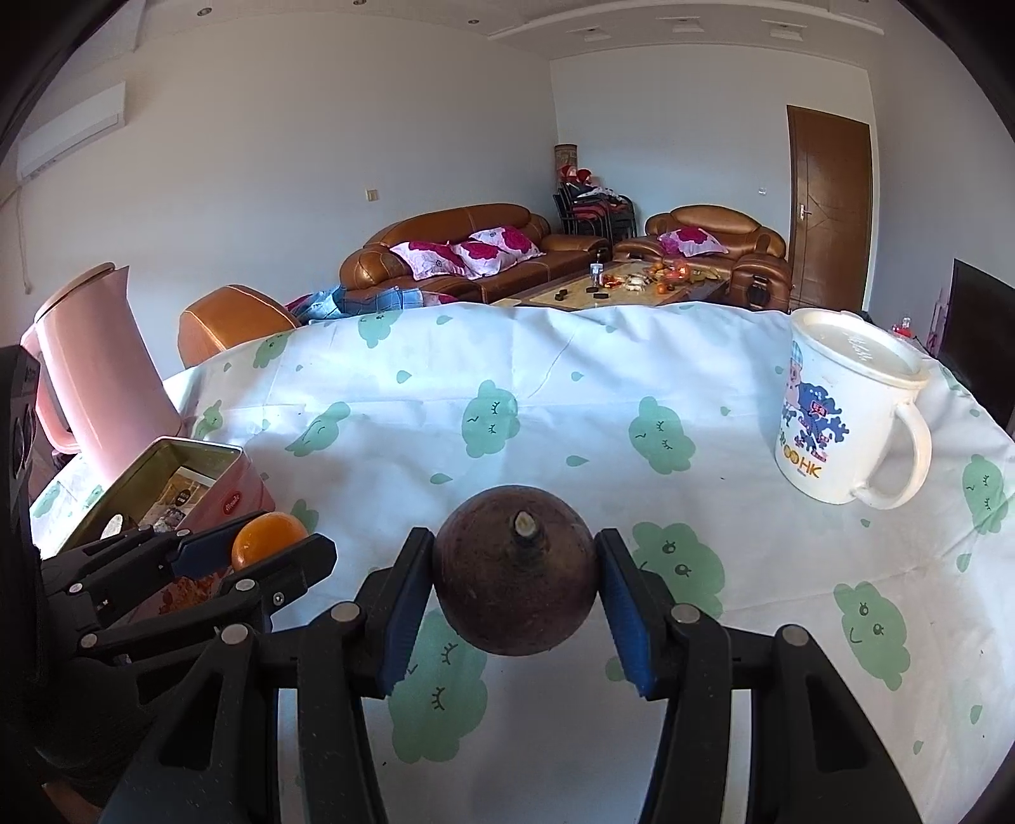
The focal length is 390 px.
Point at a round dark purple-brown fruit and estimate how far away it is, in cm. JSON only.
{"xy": [516, 573], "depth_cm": 9.2}
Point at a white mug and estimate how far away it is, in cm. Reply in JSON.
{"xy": [830, 393], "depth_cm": 15.3}
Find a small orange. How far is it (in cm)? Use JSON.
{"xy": [269, 533], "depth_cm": 13.2}
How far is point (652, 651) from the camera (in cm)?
6.5
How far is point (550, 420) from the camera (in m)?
0.277
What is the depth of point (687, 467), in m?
0.224
